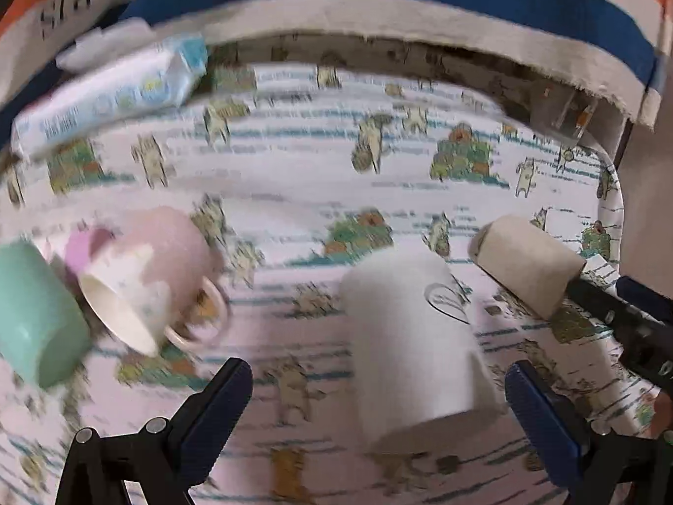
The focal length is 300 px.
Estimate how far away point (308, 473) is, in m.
0.149
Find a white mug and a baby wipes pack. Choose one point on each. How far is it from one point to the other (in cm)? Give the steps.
White mug: pixel (426, 392), depth ≈ 12.6 cm
Baby wipes pack: pixel (157, 76), depth ≈ 15.0 cm
Gap across the image ≈ 28.0 cm
Depth gap = 15.0 - 12.6 = 2.4 cm
Straight-line distance = √(gap across the image² + depth gap²) = √(28.0² + 2.4²) = 28.1 cm
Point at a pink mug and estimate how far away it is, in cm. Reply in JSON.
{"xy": [149, 274], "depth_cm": 15.7}
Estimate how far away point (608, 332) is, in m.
0.281
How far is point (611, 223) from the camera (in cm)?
37.7
